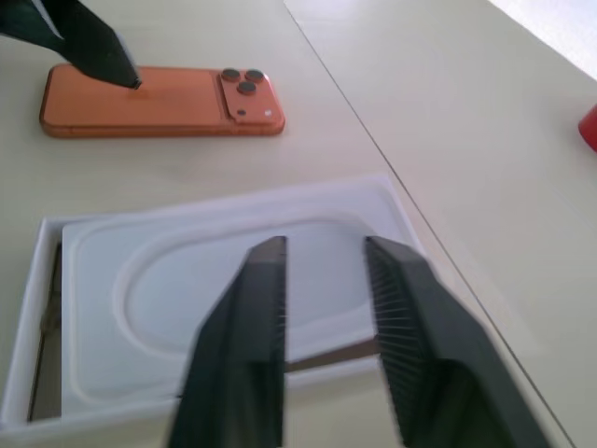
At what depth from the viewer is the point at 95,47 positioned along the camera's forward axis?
19.0 centimetres

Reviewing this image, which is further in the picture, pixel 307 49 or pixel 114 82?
pixel 307 49

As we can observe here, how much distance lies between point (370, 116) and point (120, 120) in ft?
0.690

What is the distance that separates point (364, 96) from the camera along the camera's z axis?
1.169ft

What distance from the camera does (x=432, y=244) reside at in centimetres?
24.6

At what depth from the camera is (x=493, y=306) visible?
0.224 m

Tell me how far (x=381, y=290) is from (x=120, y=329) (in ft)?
0.379

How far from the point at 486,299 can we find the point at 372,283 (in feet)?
0.571

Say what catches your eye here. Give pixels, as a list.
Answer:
- tan floor [336, 411]

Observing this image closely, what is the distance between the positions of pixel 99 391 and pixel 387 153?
0.844ft

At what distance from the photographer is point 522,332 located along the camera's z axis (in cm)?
21.5

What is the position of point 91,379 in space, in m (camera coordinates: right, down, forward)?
(-0.076, 0.059, 0.137)

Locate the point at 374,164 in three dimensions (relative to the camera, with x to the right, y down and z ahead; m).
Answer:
(0.064, -0.046, 0.292)

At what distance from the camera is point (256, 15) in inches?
16.54

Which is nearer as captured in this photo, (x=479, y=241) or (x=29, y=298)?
(x=29, y=298)

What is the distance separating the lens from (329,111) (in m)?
0.329

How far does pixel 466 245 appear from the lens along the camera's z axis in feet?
0.829

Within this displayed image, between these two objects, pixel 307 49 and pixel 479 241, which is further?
pixel 307 49
